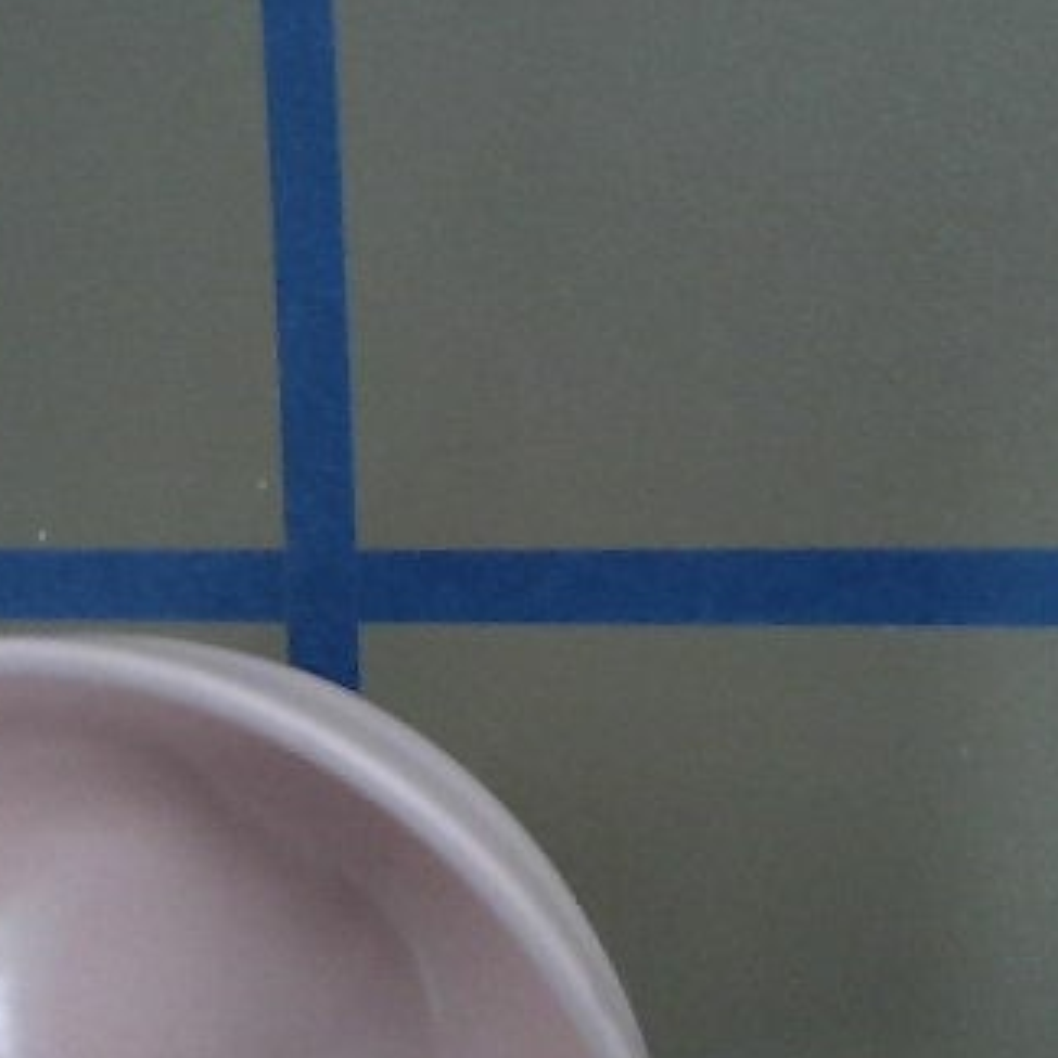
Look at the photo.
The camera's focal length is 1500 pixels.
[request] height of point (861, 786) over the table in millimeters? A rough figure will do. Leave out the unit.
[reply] 0
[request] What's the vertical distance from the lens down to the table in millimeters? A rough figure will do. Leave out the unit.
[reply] 194
